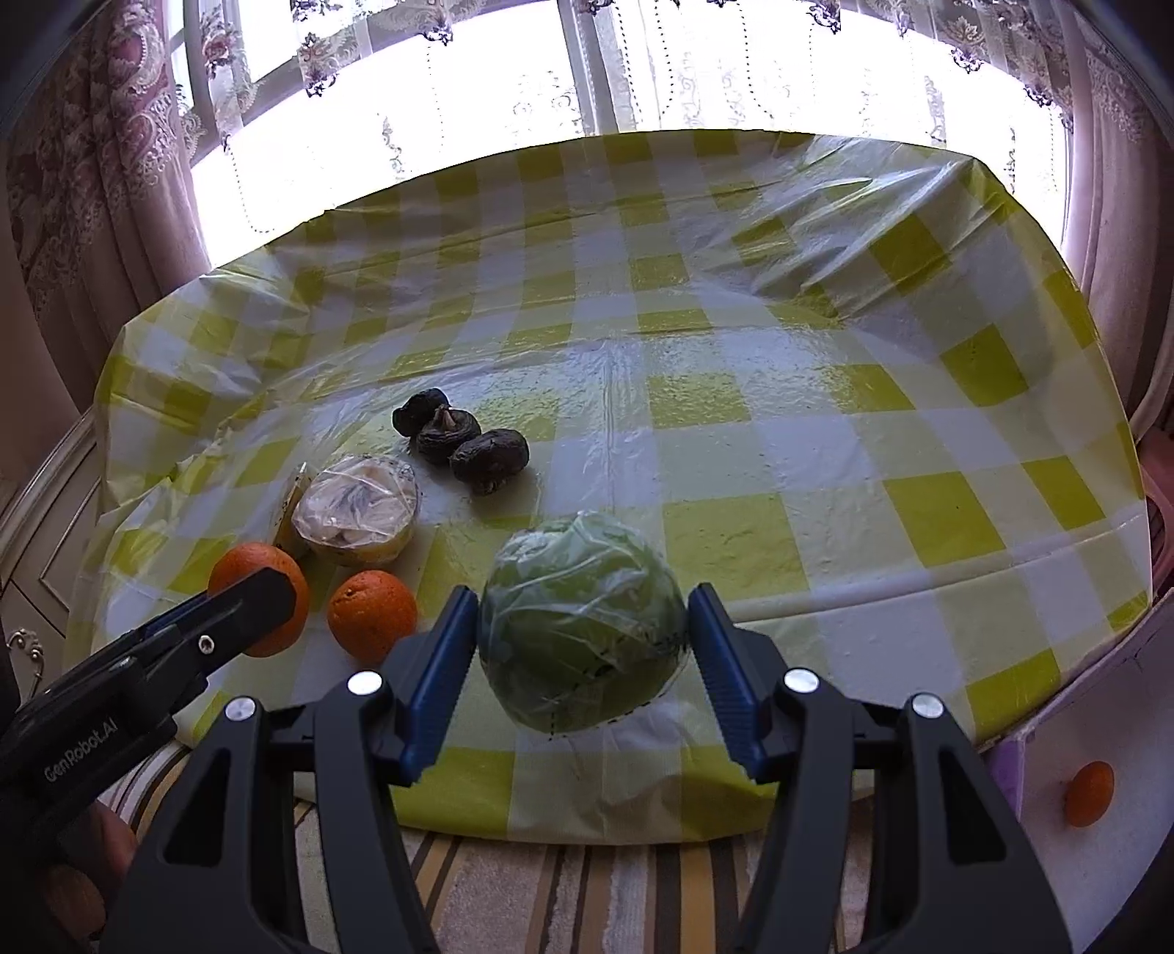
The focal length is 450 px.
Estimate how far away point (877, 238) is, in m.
0.28
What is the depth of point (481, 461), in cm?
21.6
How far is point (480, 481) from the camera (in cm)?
22.5
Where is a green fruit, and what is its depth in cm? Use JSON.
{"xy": [580, 637], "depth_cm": 9.7}
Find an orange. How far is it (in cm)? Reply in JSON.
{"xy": [373, 607], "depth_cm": 15.7}
